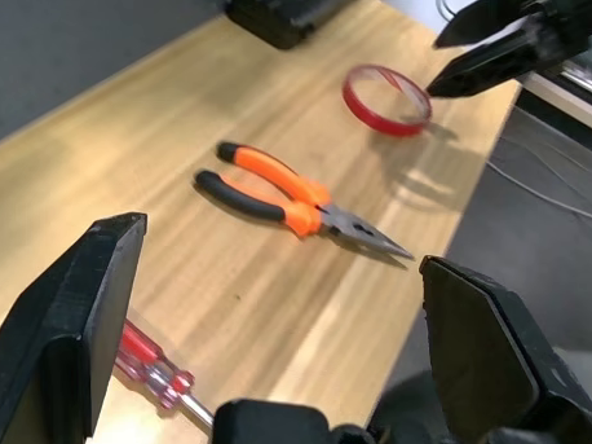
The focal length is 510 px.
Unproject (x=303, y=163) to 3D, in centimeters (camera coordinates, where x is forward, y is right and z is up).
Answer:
(40.4, 0.4, 4.6)

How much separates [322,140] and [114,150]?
16.9 centimetres

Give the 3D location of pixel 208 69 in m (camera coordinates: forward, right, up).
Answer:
(0.445, -0.078, 0.134)

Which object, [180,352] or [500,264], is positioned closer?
[180,352]

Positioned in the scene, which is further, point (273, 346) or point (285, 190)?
point (285, 190)

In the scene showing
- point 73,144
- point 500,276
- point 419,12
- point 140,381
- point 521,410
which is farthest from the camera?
point 500,276

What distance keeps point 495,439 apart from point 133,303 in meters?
0.246

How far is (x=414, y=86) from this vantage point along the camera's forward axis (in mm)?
519

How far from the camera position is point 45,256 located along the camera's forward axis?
0.286 metres

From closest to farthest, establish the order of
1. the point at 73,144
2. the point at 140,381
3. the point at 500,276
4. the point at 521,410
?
the point at 521,410 < the point at 140,381 < the point at 73,144 < the point at 500,276

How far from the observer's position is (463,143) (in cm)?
48.3

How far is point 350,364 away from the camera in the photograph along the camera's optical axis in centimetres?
30.1

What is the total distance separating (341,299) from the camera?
330 millimetres

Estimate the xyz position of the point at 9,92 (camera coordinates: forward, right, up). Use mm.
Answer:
(298, -176, 79)

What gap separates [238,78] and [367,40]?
17.7 cm

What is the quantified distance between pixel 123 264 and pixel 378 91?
434 mm

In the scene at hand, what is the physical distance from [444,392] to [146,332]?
20.2cm

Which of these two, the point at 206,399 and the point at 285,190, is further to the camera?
the point at 285,190

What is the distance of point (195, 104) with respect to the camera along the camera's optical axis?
41.1 cm

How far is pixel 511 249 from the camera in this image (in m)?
1.333

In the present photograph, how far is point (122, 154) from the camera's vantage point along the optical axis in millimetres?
355

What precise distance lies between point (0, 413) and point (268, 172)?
12.64 inches

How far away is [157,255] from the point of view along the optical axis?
1.016ft
